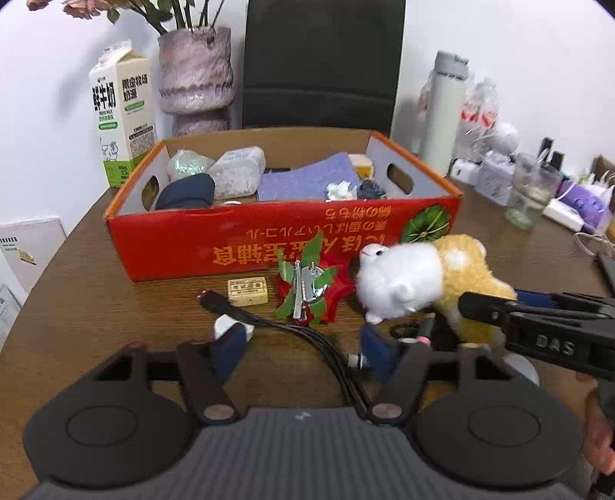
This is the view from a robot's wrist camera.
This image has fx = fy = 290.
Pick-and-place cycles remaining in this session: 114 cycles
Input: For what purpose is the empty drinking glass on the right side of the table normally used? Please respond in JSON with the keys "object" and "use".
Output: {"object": "drinking glass", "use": "holding beverages for drinking"}
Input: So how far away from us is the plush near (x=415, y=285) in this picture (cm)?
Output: 18.6 centimetres
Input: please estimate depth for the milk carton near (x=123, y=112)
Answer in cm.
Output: 30.2 centimetres
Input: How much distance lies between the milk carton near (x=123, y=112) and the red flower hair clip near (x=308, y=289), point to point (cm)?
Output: 35.2 centimetres
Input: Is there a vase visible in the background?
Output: Yes, a vase is visible in the background.
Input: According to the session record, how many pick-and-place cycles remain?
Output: 114 cycles remain.
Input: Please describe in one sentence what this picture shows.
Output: The picture shows a brown table holding a red open-topped box of assorted items, with a carton, a vase, a bottle and various small objects around it, and black gripper parts in the foreground.
